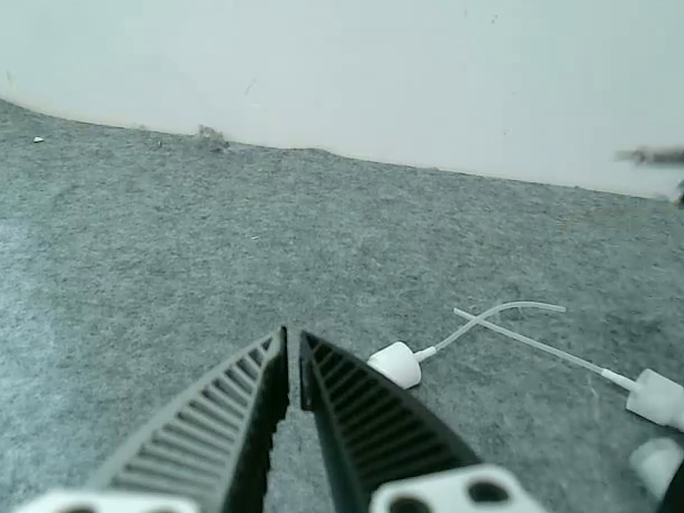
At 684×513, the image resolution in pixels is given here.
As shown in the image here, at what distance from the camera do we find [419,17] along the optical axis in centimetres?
40.8

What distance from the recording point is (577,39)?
1.298 ft

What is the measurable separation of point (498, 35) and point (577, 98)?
0.283ft

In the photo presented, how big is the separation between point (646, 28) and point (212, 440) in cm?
43.3

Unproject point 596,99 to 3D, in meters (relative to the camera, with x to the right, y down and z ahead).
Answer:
(0.210, -0.130, 0.426)

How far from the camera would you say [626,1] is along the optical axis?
0.370 m

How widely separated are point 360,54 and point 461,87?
3.54 inches

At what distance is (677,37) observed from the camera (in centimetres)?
38.3

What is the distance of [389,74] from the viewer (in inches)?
17.16

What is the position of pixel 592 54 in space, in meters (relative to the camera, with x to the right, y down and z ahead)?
(0.195, -0.157, 0.402)

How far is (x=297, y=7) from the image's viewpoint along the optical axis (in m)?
0.420

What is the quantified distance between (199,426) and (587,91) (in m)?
0.433

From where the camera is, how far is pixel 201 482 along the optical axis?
0.260 ft

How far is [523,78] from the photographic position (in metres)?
0.420
